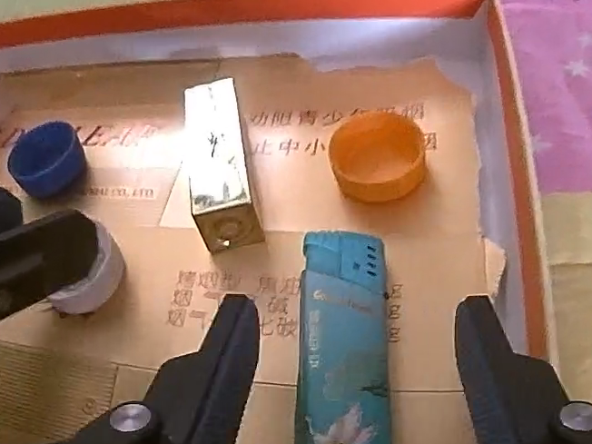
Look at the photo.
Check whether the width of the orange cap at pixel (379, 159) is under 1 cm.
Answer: Nope
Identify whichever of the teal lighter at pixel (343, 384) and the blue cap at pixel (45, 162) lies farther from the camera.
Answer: blue cap
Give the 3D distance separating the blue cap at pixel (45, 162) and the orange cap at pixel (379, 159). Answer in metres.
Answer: 0.126
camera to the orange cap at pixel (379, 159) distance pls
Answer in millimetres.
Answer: 176
